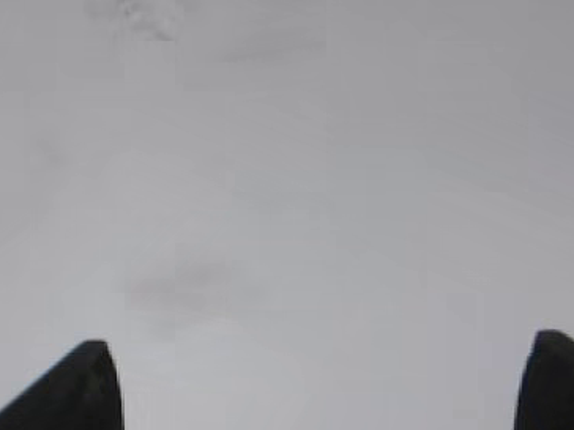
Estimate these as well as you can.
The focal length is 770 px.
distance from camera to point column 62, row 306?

The depth of point column 62, row 306 is 35.6 cm.

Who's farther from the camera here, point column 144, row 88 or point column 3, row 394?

In this photo, of point column 144, row 88 and point column 3, row 394, the more distant one is point column 144, row 88.

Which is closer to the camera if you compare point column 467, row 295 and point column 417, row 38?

Weighing point column 467, row 295 against point column 417, row 38 for camera distance, the nearer is point column 467, row 295.

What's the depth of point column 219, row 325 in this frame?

The scene depth at point column 219, row 325 is 34.5 cm.

